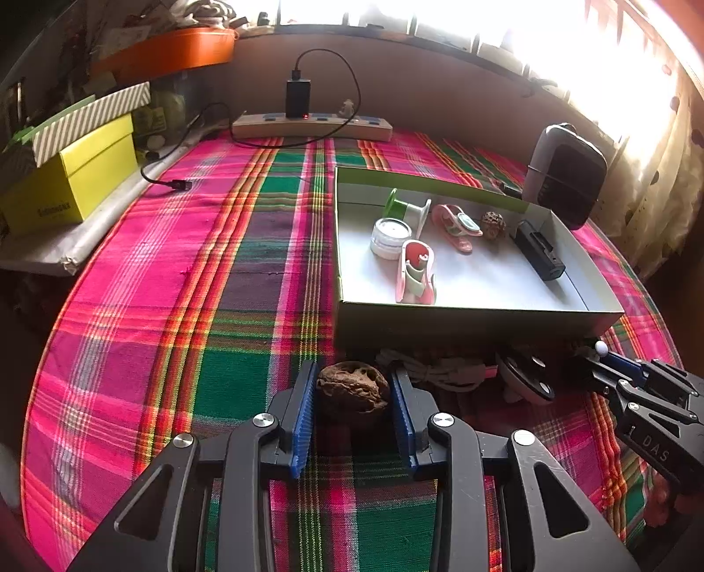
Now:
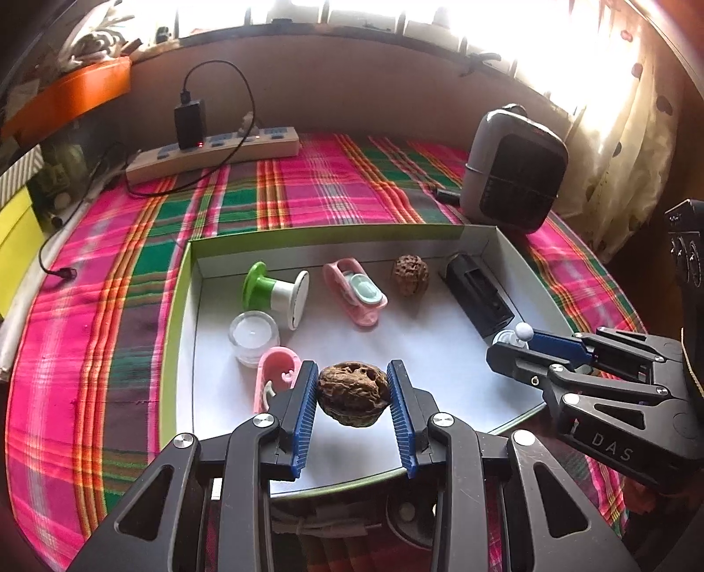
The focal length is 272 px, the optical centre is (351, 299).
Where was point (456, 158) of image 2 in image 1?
[515, 168]
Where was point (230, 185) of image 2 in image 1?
[338, 150]
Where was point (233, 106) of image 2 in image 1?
[332, 92]
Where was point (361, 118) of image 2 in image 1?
[438, 122]
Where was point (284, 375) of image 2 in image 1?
[421, 256]
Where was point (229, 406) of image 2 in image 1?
[370, 280]
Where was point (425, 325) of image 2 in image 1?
[503, 261]
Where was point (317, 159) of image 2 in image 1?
[405, 147]
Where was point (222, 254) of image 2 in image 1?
[358, 183]
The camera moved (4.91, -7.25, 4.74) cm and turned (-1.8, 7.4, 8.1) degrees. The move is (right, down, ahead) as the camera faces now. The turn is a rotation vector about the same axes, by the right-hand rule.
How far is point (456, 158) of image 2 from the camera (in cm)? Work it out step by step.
Same point in image 1: (515, 168)
Lens distortion: too large to triangulate
Depth by eye ≈ 44.0 cm
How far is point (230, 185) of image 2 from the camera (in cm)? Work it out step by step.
Same point in image 1: (338, 150)
Lens distortion: too large to triangulate
Depth by eye ≈ 26.6 cm
